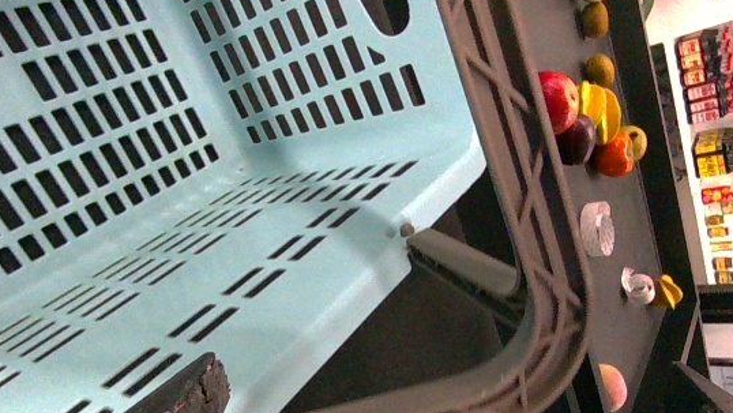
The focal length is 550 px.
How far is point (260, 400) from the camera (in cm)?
17.5
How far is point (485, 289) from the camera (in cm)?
17.3
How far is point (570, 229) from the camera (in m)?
0.113
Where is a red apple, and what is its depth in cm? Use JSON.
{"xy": [559, 87], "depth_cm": 78.6}
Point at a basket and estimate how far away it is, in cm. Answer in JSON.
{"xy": [205, 128], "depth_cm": 39.1}
